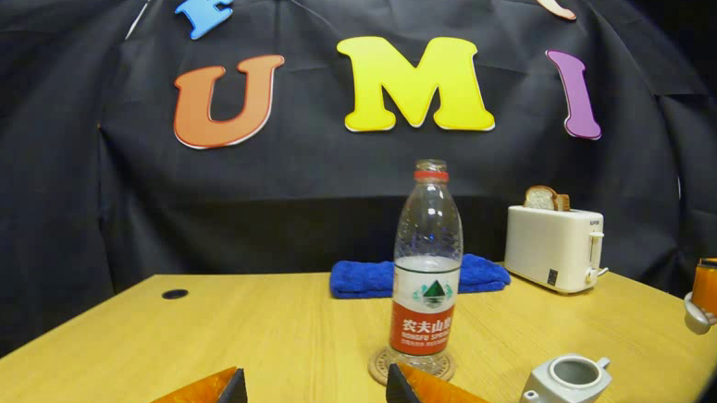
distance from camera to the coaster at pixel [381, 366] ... 25.0 cm.
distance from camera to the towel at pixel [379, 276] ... 51.5 cm.
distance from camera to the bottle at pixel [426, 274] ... 23.3 cm.
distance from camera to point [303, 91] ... 64.5 cm.
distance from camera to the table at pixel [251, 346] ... 28.9 cm.
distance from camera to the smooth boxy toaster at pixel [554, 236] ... 45.1 cm.
